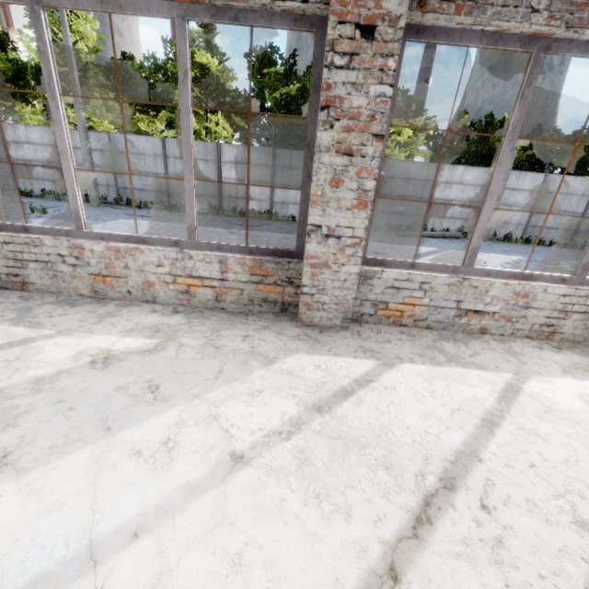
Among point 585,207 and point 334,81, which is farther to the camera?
point 585,207

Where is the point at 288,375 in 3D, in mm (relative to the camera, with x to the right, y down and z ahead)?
(-53, 709, 2592)

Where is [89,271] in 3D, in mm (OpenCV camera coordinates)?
(-2412, -266, 3469)

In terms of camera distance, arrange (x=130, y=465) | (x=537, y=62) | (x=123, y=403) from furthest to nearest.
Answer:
(x=537, y=62)
(x=123, y=403)
(x=130, y=465)

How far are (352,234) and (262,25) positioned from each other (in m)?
2.01

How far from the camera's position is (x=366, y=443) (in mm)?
2008

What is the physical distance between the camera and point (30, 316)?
3.11 m

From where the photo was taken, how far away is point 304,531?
1486 mm

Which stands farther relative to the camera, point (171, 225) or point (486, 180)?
point (486, 180)

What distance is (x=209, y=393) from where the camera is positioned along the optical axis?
2307 millimetres

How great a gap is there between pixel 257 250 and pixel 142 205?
16775 millimetres

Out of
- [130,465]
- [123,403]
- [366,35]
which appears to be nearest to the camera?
[130,465]

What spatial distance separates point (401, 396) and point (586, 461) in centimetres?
123

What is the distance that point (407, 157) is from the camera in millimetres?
21078

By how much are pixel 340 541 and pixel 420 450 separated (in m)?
0.84

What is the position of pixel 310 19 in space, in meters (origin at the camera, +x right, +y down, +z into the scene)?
(0.14, -2.40, 2.58)

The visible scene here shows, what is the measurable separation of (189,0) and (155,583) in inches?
156

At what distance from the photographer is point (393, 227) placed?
1673 cm

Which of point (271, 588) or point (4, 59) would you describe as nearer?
point (271, 588)

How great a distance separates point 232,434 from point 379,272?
2.28m

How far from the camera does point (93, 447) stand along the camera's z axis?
180 centimetres

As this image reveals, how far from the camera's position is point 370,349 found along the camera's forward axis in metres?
3.09

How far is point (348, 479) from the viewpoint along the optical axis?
1761mm
